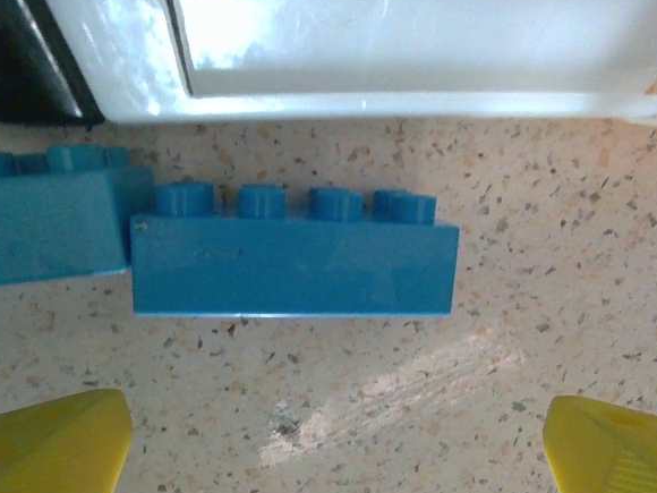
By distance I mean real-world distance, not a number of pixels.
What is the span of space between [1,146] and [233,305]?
0.069m

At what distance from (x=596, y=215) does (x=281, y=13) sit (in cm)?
10.7

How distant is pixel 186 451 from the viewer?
0.404ft

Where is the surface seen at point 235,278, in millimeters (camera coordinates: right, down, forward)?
(-18, 6, 84)

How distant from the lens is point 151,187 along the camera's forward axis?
102 mm

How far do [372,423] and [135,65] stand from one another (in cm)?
11.0

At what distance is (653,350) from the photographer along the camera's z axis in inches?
5.48

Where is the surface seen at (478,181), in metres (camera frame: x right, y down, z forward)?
(0.041, -0.017, 0.120)

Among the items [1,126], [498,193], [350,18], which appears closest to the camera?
[350,18]

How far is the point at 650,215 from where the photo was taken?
12.9 cm

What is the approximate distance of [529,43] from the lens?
0.076 m

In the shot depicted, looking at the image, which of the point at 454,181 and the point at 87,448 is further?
the point at 454,181

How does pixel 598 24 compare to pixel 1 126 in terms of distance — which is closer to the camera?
pixel 598 24

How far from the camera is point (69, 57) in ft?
0.216

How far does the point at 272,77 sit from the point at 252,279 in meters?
0.036

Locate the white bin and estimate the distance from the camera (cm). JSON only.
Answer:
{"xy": [398, 52], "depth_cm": 7.4}

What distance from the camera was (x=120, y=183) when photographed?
83 millimetres

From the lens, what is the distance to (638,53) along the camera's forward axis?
0.261ft

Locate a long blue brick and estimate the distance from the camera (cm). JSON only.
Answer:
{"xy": [293, 269], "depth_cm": 8.6}
